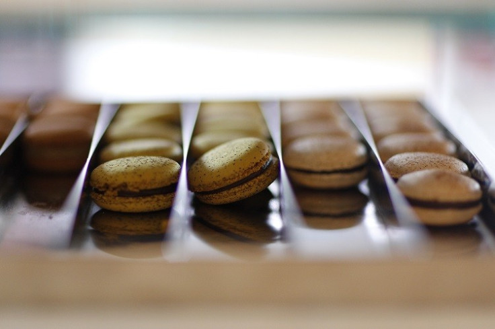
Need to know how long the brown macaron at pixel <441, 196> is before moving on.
Approximately 41 mm.
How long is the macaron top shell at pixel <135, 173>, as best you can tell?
My estimate is 46 mm.
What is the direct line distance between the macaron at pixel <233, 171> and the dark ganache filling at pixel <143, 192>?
About 46 mm.
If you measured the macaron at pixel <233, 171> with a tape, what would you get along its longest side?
47 mm end to end.
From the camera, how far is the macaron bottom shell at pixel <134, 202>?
I'd estimate 422 mm.
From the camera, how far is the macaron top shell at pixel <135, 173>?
About 424 mm.
